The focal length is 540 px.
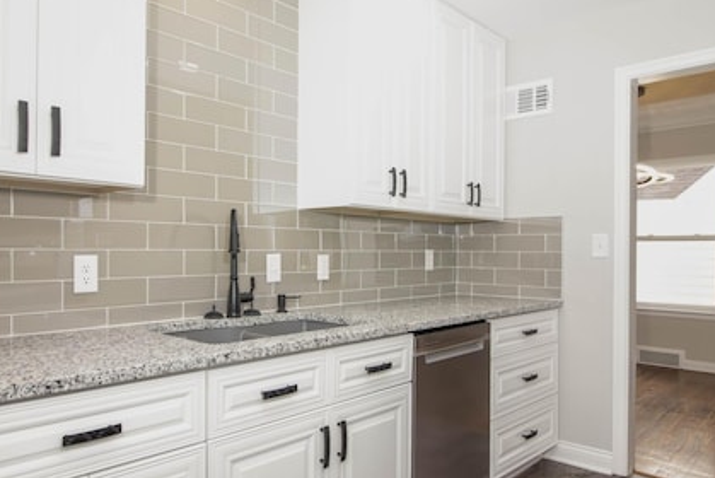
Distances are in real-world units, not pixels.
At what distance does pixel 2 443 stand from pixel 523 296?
9.35ft

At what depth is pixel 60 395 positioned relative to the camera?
1091mm

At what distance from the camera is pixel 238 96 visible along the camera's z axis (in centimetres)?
225

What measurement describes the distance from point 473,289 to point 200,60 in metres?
2.17

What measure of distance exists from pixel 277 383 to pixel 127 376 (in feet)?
1.61

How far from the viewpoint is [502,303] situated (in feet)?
10.3

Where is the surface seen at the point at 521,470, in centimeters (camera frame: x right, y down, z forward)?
(84, 121, 287)

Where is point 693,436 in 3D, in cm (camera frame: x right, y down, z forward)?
(211, 126, 363)

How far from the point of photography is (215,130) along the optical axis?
2161 mm

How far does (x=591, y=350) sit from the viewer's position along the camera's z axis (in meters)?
3.10

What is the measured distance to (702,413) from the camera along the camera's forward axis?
4.14 m

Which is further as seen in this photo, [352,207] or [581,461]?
[581,461]

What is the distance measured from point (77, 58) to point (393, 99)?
4.66 feet

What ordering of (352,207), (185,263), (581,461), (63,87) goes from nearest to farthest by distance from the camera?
(63,87) → (185,263) → (352,207) → (581,461)

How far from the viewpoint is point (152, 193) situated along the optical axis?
193 cm

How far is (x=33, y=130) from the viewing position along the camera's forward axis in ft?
4.53

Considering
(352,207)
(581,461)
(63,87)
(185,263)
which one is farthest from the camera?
(581,461)

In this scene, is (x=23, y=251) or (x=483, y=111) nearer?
(x=23, y=251)

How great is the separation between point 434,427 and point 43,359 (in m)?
1.48

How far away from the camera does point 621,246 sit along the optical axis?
3006 millimetres

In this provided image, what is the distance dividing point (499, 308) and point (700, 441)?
184 centimetres

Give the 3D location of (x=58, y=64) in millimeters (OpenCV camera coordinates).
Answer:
(-822, -479, 1440)

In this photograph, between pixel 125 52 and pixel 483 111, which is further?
pixel 483 111
